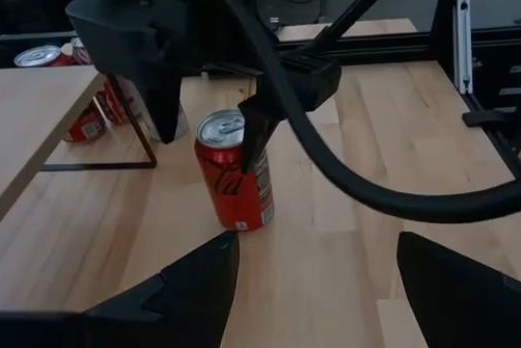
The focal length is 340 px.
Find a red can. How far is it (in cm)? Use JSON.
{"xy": [234, 186], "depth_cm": 30.9}
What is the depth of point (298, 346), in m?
0.287
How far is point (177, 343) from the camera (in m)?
0.062
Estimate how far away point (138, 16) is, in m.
0.157
